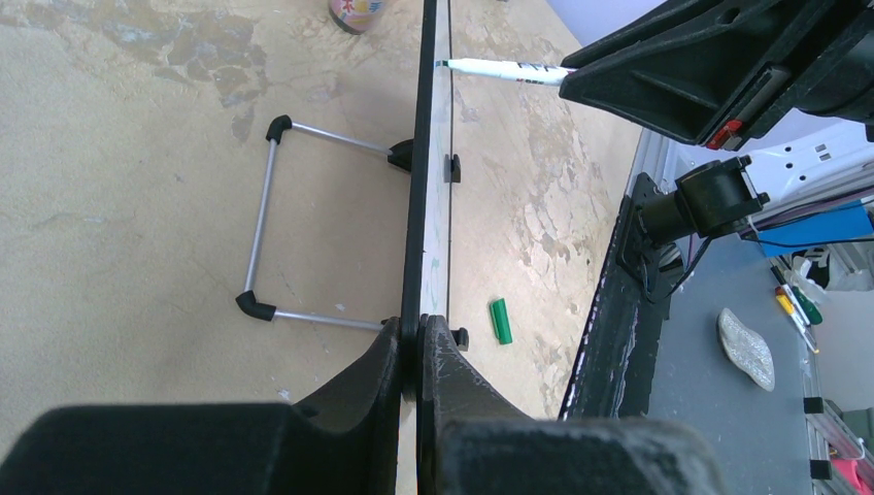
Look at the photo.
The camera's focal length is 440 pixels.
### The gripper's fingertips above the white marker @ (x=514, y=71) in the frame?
no

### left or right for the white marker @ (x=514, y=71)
right

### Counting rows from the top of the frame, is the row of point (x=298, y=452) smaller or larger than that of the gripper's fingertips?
larger

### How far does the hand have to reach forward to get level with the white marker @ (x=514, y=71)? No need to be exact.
roughly 15 centimetres

